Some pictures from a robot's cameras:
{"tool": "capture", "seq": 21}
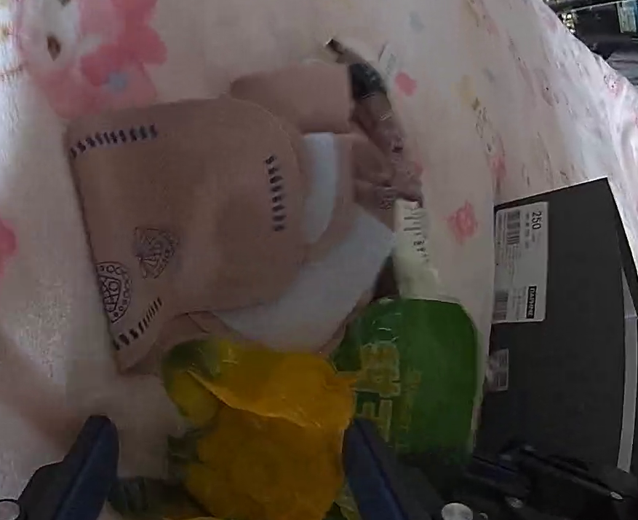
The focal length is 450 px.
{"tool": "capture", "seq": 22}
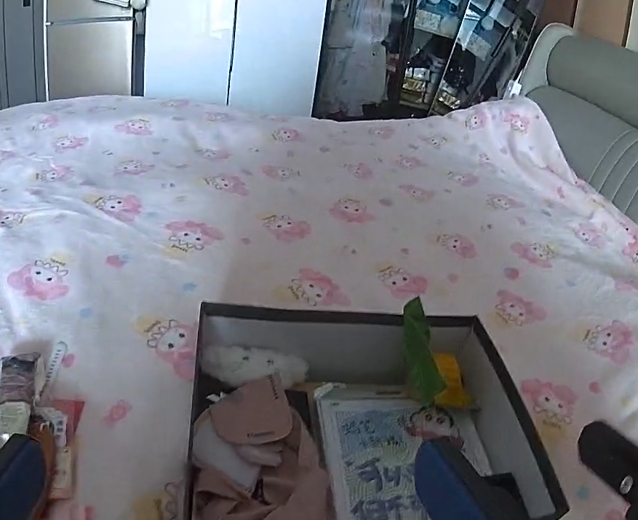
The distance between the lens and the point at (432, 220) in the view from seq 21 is 27 centimeters.
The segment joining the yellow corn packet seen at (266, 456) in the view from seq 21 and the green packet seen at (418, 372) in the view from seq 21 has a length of 6 centimeters.
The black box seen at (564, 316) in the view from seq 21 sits 28 centimeters from the camera.
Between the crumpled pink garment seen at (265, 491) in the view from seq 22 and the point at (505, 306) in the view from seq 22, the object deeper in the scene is the point at (505, 306) in the view from seq 22.
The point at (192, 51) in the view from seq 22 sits 177 centimeters from the camera.
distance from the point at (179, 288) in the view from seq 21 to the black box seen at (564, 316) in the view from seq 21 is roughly 27 centimeters
